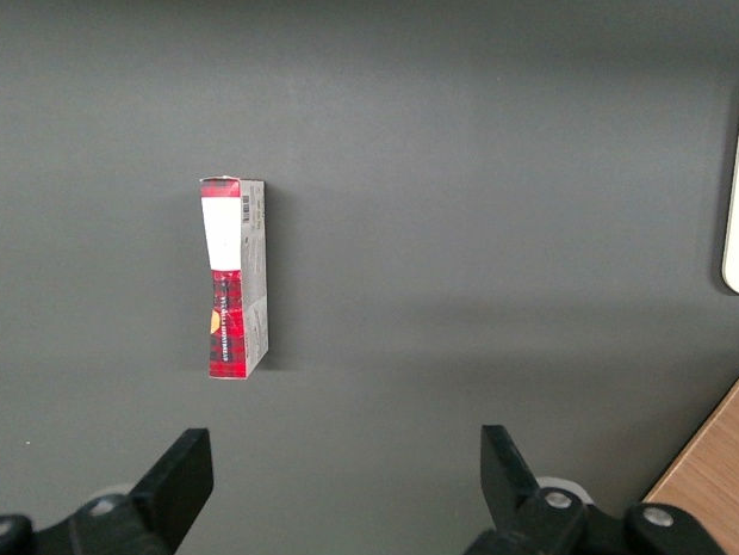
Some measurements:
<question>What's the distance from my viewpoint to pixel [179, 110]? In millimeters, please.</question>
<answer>About 511 mm.</answer>
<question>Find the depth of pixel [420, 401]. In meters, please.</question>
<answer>About 0.575 m.</answer>
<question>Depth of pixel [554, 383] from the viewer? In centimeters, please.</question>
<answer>About 56.8 cm.</answer>
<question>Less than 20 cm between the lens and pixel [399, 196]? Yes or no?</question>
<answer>No.</answer>
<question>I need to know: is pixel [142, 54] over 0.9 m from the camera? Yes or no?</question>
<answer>No.</answer>
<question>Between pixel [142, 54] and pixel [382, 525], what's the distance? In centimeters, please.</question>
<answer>About 63.6 cm.</answer>
